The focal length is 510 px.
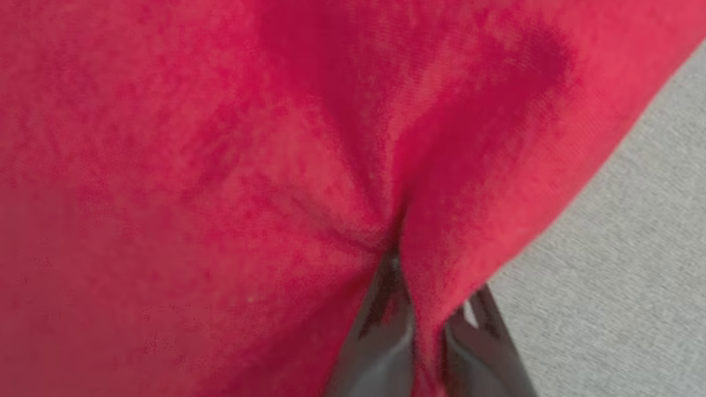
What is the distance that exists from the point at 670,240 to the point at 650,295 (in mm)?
25

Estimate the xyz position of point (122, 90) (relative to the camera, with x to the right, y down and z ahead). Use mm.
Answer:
(-51, -24, 119)

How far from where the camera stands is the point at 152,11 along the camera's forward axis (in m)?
0.122

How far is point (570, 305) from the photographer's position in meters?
0.193

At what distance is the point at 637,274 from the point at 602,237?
0.025 metres

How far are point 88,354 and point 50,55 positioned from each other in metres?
0.069

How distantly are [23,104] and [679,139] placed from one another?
0.231 metres

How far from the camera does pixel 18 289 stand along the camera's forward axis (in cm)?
11.7

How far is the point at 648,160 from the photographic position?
0.659 feet

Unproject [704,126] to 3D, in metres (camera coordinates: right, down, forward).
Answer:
(0.155, -0.032, 0.210)

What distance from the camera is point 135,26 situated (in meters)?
0.123

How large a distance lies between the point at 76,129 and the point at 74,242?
0.083 feet

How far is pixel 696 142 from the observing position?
20.8 cm

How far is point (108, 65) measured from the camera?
122mm

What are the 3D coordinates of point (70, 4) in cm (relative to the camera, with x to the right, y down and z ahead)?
(-6.7, -4.6, 12.8)

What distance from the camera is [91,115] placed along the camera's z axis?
4.72 inches

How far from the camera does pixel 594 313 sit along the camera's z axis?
0.196m
